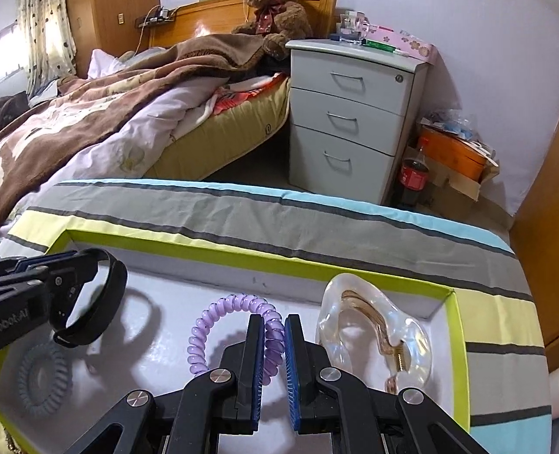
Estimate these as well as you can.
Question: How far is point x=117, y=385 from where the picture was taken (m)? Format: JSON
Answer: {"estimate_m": 0.113}

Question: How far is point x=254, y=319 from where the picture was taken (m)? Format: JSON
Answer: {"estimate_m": 0.108}

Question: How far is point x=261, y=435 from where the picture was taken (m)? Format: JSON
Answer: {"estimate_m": 0.102}

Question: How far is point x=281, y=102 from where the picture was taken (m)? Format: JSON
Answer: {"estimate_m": 0.848}

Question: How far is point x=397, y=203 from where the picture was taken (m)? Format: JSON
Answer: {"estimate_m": 0.953}

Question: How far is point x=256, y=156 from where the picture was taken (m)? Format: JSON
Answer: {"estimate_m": 1.184}

